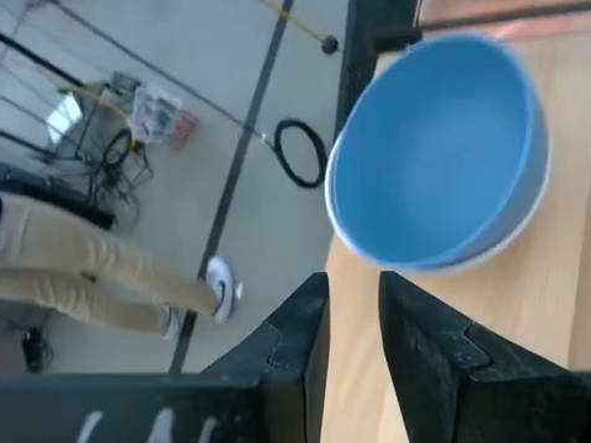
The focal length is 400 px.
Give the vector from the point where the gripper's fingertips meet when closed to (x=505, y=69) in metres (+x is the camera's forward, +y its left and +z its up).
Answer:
(0.131, -0.114, 0.115)

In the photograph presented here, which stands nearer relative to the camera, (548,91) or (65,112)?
(548,91)

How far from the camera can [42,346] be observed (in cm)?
227.4

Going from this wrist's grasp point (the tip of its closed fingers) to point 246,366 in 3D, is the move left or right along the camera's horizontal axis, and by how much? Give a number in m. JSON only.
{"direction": "left", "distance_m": 0.024}

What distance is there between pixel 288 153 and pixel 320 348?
1690 mm

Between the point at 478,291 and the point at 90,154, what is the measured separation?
8.967 ft

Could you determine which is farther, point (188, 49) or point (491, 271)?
point (188, 49)

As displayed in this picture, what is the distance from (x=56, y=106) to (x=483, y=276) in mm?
3187

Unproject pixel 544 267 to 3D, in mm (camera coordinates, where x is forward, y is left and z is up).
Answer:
(271, -178, -33)

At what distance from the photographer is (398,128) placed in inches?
12.08

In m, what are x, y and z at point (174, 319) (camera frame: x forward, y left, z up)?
(1.823, 0.542, -0.442)

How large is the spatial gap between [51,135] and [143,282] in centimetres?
183.4

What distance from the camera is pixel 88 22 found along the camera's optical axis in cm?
333.2

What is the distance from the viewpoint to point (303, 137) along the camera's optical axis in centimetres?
171.8

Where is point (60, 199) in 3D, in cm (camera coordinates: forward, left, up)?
(207.4, 117.8, 10.8)

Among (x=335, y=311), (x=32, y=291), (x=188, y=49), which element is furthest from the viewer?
(x=188, y=49)

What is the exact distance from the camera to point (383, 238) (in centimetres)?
28.2

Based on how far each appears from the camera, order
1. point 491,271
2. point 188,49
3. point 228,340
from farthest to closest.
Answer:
point 188,49 → point 228,340 → point 491,271

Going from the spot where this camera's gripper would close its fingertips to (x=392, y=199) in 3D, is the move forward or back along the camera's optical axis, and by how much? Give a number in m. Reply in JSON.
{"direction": "forward", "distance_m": 0.196}

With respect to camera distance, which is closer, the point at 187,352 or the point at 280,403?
the point at 280,403

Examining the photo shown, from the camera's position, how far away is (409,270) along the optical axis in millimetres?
239

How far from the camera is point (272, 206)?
5.679 feet

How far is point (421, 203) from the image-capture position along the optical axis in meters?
0.295

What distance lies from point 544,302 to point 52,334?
8.430ft

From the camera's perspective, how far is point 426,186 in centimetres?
29.8

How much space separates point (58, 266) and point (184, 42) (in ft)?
5.835

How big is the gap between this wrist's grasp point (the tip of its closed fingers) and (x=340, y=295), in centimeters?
24.3
